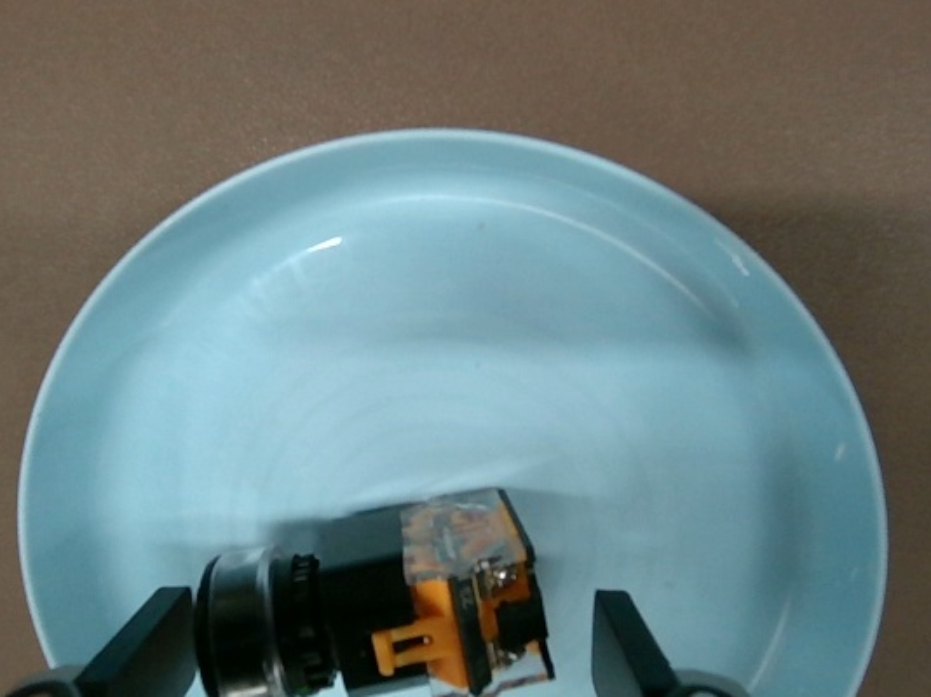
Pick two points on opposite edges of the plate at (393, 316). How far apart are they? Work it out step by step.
Real size ≈ 17.6 cm
Edge pixels: (25, 456), (874, 456)
Size in the image = 874 − 25 = 849 px
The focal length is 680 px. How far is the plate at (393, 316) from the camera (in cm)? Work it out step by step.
Distance from the camera = focal length × real size ÷ size in the image = 680 × 17.6 ÷ 849 = 14.1 cm
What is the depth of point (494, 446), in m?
0.154
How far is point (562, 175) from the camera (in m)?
0.131
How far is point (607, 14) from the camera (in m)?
0.138
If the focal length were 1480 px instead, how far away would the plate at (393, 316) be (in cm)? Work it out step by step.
Distance from the camera = focal length × real size ÷ size in the image = 1480 × 17.6 ÷ 849 = 30.7 cm
